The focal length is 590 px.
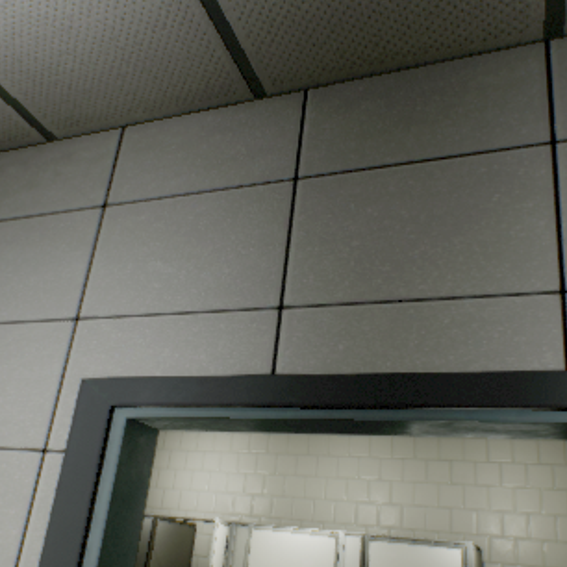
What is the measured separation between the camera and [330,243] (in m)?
1.93

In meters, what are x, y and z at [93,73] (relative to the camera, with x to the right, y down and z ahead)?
(-0.71, -0.77, 2.29)

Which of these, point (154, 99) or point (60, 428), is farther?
point (154, 99)

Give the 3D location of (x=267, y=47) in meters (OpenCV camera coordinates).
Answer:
(-0.05, -0.79, 2.10)

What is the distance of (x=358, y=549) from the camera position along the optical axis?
501 centimetres

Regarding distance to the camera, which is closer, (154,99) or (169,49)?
(169,49)

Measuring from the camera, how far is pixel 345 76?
2177 mm

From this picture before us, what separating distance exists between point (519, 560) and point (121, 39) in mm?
5699

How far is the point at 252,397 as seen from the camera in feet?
5.77

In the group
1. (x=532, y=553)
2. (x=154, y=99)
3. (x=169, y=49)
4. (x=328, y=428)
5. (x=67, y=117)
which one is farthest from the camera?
(x=532, y=553)

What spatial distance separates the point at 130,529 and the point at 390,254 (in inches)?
48.0

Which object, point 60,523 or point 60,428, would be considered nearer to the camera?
point 60,523

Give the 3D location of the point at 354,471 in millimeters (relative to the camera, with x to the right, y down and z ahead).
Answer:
(806, 2150, 6514)

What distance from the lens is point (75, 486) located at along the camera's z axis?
1844 millimetres

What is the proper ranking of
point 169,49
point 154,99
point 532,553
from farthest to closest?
1. point 532,553
2. point 154,99
3. point 169,49

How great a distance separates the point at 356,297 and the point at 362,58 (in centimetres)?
85

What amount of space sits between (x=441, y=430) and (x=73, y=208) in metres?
1.70

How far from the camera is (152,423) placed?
6.50ft

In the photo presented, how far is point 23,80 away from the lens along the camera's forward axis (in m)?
2.36

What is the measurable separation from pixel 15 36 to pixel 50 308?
3.17 ft

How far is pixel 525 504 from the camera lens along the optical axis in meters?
5.76

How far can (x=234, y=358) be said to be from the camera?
1869 millimetres

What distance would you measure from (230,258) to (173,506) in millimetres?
5932
